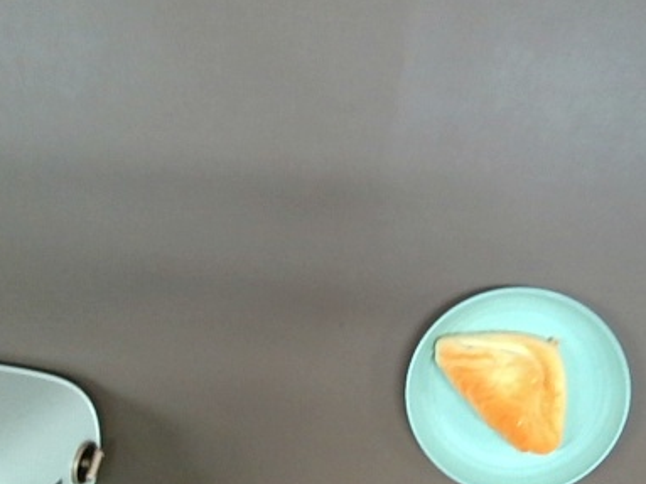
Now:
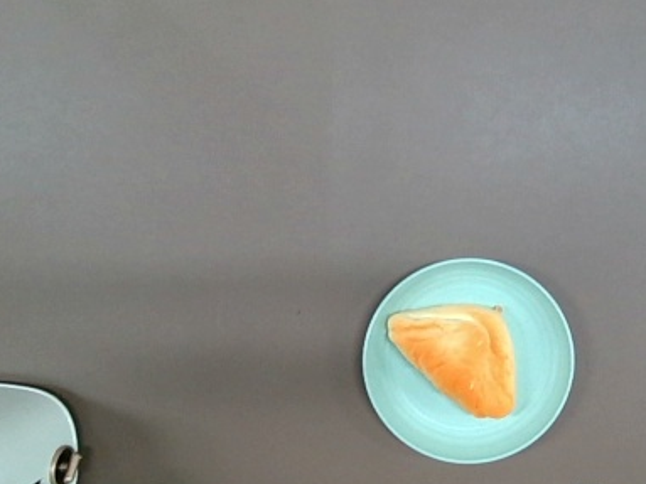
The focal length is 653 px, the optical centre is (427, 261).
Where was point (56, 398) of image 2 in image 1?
[78, 389]
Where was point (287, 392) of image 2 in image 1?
[322, 404]
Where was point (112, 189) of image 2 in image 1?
[152, 176]
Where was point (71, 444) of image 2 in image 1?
[94, 439]
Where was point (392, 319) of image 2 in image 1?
[441, 343]
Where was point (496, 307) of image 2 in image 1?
[552, 339]
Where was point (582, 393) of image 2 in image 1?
[631, 435]
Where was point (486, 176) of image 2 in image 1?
[557, 199]
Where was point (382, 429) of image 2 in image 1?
[418, 452]
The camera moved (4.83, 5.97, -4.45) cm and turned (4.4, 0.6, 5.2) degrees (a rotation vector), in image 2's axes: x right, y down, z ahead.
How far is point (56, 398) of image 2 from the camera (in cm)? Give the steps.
In image 1: (78, 389)
Lens distortion: small
Corrected for the turn = (78, 389) rotated by (-4.4, -0.6, -5.2) degrees = (78, 475)
Disparity in y = 475 - 398 = 77 px
Pixels from centre = 475 - 261 = 214 px
Depth = (focal length * move down - pixels from centre * move ahead) / disparity = (653 * 5.97 - 214 * (-4.45)) / 77 = (3898.41 - (-952.3)) / 77 = 4850.71 / 77 = 63.0 cm
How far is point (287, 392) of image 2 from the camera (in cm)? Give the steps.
In image 1: (322, 404)
Lens distortion: small
Corrected for the turn = (322, 404) rotated by (-4.4, -0.6, -5.2) degrees = (329, 467)
Disparity in y = 467 - 392 = 75 px
Pixels from centre = 467 - 261 = 206 px
Depth = (focal length * move down - pixels from centre * move ahead) / disparity = (653 * 5.97 - 206 * (-4.45)) / 75 = (3898.41 - (-916.7)) / 75 = 4815.11 / 75 = 64.2 cm
